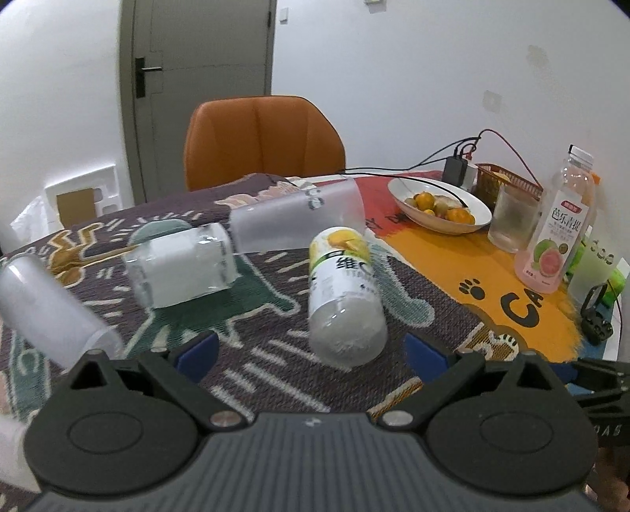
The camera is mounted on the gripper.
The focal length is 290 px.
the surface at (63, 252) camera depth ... 0.312 m
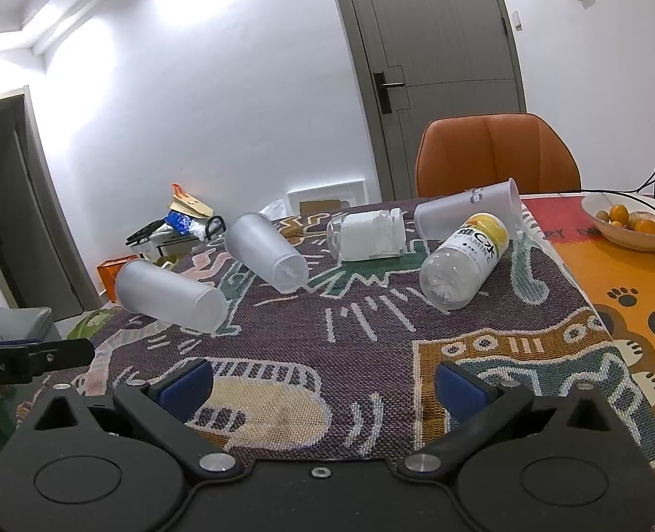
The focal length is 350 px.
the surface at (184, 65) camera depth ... 1.706 m
